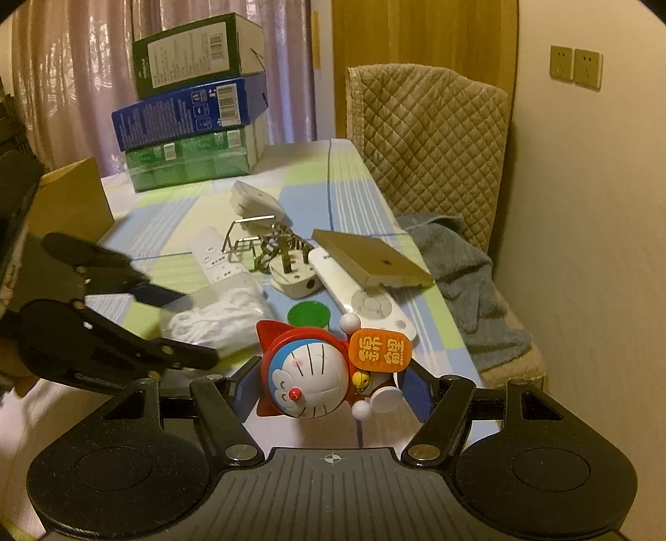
Of the red-and-blue cat figurine located at [312, 379] and pixel [146, 290], the shallower in depth is the red-and-blue cat figurine located at [312, 379].
By my estimate, pixel [247, 443] is 6.0 cm from the camera.
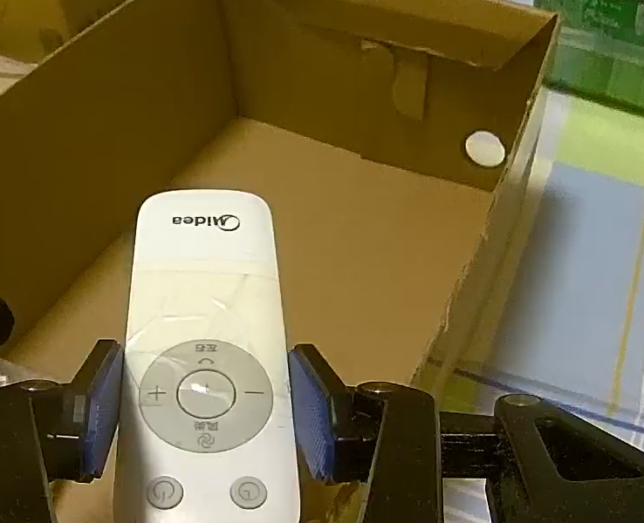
Of the white remote located at [208, 367] and pixel [351, 302], the shallower in depth is the white remote located at [208, 367].
By my estimate, pixel [564, 356] is 32.2 cm from the camera.
